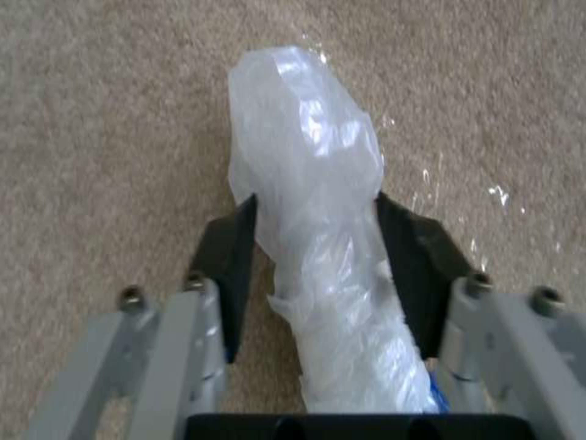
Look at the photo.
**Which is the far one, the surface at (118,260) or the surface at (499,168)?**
surface at (499,168)

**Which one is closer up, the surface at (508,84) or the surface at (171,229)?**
surface at (171,229)

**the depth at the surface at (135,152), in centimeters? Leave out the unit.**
14.3

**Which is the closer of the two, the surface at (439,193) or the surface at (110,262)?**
surface at (110,262)

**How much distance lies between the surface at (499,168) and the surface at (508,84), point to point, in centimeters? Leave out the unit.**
3.8

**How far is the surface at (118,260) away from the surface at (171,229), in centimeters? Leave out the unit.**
2.6

